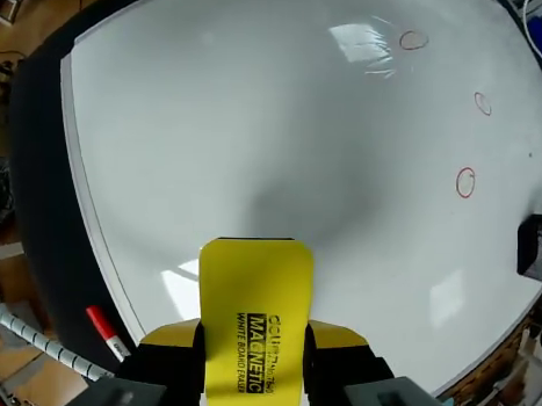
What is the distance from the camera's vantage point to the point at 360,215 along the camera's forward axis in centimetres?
18.7

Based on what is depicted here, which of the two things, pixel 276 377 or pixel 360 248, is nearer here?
pixel 276 377

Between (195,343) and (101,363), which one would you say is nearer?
(195,343)

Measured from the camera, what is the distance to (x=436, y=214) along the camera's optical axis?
19.1cm

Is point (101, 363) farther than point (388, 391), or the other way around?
point (101, 363)

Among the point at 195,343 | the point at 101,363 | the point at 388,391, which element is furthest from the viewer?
the point at 101,363

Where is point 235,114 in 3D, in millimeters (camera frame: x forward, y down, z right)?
(182, -70, -27)

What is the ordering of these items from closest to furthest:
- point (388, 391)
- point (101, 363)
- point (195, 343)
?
point (388, 391)
point (195, 343)
point (101, 363)

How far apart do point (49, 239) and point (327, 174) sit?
281mm

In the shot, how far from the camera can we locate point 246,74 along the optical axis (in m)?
0.183

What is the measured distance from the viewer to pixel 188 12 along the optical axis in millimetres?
181

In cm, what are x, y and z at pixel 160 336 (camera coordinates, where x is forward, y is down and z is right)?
(7.7, 5.1, -4.2)

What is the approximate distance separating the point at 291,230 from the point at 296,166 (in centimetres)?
4.8

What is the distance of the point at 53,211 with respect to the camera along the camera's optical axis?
0.176 metres

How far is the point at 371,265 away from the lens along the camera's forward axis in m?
0.187

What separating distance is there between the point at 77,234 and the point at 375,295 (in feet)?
0.917

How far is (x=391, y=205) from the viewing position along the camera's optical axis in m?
0.188

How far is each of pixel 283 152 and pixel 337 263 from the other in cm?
9.6

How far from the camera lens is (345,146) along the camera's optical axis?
186 mm

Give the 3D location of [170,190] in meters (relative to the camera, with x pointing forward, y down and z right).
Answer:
(0.180, -0.010, -0.078)

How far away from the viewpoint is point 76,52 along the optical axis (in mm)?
174

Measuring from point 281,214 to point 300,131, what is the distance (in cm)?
6.6

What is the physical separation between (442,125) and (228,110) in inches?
8.09
